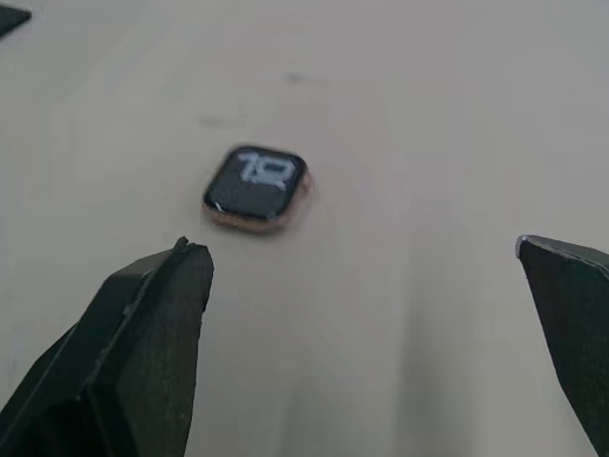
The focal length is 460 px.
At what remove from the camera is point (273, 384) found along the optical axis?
13.1 centimetres

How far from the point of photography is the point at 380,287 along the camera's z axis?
6.12 inches

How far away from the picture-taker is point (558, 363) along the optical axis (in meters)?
0.09

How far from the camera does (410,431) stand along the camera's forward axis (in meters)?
0.13

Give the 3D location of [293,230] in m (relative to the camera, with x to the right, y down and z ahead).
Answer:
(-0.004, 0.001, 0.171)

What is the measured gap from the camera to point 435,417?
0.13 m

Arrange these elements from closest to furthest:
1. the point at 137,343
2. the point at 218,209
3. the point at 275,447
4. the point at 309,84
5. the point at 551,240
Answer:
the point at 137,343 < the point at 551,240 < the point at 275,447 < the point at 218,209 < the point at 309,84

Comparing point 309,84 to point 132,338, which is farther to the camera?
point 309,84

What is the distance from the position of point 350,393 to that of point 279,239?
2.33 inches

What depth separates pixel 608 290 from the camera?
0.07 m

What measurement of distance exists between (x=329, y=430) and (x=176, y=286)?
0.233ft

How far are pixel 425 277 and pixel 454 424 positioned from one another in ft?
0.15

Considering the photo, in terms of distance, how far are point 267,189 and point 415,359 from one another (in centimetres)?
7.6

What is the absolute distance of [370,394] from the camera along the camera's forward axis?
0.13 meters

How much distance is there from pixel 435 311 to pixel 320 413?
0.161ft

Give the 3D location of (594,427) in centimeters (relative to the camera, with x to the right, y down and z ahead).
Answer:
(4.7, 3.2, 7.5)

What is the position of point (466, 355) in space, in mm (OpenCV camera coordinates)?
(49, 38, 140)

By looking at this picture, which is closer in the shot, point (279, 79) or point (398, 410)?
point (398, 410)

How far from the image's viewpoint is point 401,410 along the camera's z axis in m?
0.13

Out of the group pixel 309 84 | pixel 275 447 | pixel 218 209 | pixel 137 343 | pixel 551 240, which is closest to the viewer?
pixel 137 343

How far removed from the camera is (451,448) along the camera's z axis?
125mm

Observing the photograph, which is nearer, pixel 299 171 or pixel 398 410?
pixel 398 410

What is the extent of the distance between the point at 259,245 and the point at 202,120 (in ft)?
0.24
